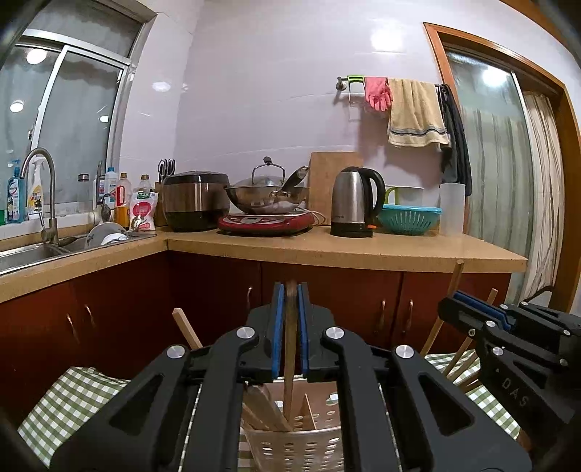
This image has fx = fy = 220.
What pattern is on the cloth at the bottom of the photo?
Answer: A green and white check
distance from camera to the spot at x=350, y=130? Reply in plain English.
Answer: The spot at x=350, y=130 has a depth from the camera of 101.3 centimetres.
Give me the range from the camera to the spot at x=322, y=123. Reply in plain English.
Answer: The camera is separated from the spot at x=322, y=123 by 104.7 centimetres.
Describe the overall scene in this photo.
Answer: A kitchen has an L-shaped wooden counter with dark reddish cabinets, a sink on the left and several cooking items along the back. In the foreground, black gripper parts with blue accents are over a pale utensil holder on a checkered cloth. Cloths hang on the white wall near a wood-framed window.
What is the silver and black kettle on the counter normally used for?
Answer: It is used for boiling water.
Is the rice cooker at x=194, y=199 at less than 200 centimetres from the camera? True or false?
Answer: True.
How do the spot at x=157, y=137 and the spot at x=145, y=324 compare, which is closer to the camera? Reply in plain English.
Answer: In the depth comparison of the spot at x=157, y=137 and the spot at x=145, y=324, the closer one is the spot at x=145, y=324.
